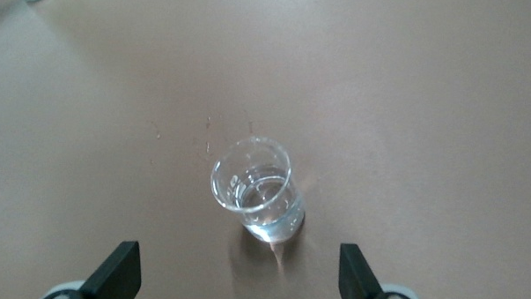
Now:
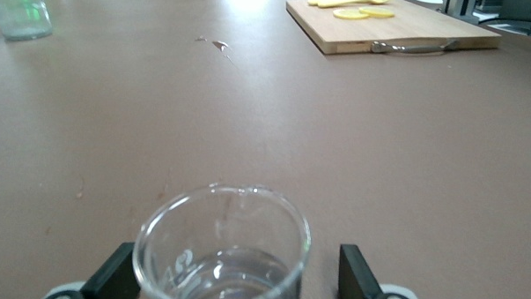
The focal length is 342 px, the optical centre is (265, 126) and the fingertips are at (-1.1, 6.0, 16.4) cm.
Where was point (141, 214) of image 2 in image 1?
[200, 141]
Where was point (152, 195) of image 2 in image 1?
[203, 126]
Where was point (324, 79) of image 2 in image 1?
out of view
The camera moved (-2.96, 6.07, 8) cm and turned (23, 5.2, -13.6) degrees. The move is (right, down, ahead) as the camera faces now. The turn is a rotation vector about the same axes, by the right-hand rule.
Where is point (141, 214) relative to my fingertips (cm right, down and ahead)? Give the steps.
Same point in image 1: (200, 141)
Lens distortion: small
Without the rotation = (200, 141) rotated by (-23, -5.2, 13.6) degrees = (139, 267)
Parallax in y = 267 - 214 = 53 px
Pixels from centre = 267 - 126 = 141 px
Depth = (focal length × move down - pixels from centre × move ahead) / parallax = (342 × 6.07 - 141 × 8) / 53 = (2075.94 - 1128) / 53 = 947.94 / 53 = 17.9 cm
Right of the camera = (x - centre x) × depth / focal length = (141 - 265) × 17.9 / 342 = -6.5 cm
Down from the camera = (y - centre y) × depth / focal length = (214 - 126) × 17.9 / 342 = 4.6 cm
Offset = (right, down, depth) - fingertips = (-6.5, 4.6, 17.9) - (-1.1, 6.0, 16.4) = (-5.4, -1.4, 1.5) cm
Is that point where the fingertips would close? no
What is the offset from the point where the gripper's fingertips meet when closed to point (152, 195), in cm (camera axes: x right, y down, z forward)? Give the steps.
Same point in image 1: (203, 126)
Lens distortion: small
Without the rotation = (203, 126) rotated by (-23, -5.2, 13.6) degrees = (149, 251)
Parallax in y = 251 - 195 = 56 px
Pixels from centre = 251 - 126 = 125 px
Depth = (focal length × move down - pixels from centre × move ahead) / parallax = (342 × 6.07 - 125 × 8) / 56 = (2075.94 - 1000) / 56 = 1075.94 / 56 = 19.2 cm
Right of the camera = (x - centre x) × depth / focal length = (152 - 265) × 19.2 / 342 = -6.3 cm
Down from the camera = (y - centre y) × depth / focal length = (195 - 126) × 19.2 / 342 = 3.9 cm
Offset = (right, down, depth) - fingertips = (-6.3, 3.9, 19.2) - (-1.1, 6.0, 16.4) = (-5.2, -2.1, 2.8) cm
Is that point where the fingertips would close? no
